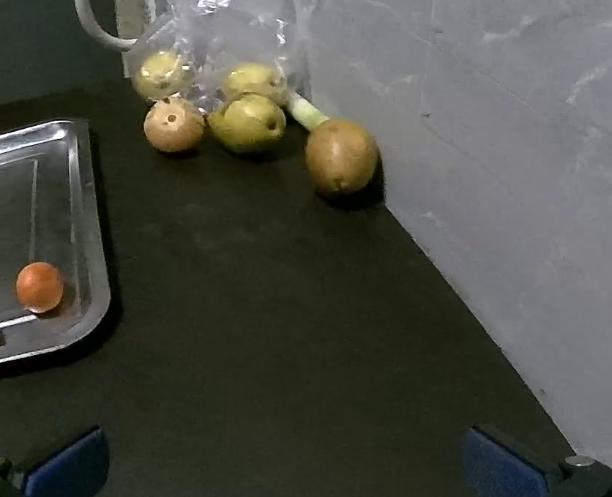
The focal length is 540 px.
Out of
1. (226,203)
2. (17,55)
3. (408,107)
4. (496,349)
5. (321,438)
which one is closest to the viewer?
(321,438)

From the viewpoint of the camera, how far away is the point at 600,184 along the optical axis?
0.212m

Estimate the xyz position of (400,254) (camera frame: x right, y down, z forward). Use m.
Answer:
(0.063, 0.003, 0.362)

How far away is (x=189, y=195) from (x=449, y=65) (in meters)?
0.214

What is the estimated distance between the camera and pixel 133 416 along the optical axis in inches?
9.99

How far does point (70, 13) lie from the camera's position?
1067 mm

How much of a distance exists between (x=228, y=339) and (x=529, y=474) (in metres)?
0.222

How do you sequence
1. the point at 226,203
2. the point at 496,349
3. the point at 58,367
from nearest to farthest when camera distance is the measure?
the point at 58,367
the point at 496,349
the point at 226,203

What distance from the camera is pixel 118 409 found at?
0.256 metres

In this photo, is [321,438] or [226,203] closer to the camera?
[321,438]

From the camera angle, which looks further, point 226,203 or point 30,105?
point 30,105

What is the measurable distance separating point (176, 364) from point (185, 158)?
22.1 cm

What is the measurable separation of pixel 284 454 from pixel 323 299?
0.108 meters

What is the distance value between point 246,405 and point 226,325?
5.7 cm

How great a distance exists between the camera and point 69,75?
3.774 feet

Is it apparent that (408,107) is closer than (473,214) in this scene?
No

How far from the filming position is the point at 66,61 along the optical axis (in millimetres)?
1128

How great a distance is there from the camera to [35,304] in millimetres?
287

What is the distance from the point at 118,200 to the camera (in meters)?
0.402

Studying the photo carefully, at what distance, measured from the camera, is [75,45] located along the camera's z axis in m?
1.113

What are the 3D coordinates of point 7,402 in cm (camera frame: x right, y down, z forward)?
(-16.0, 8.0, 25.3)

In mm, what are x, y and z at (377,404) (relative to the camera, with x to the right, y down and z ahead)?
(37, 78, 268)

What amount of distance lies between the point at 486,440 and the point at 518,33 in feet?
0.669
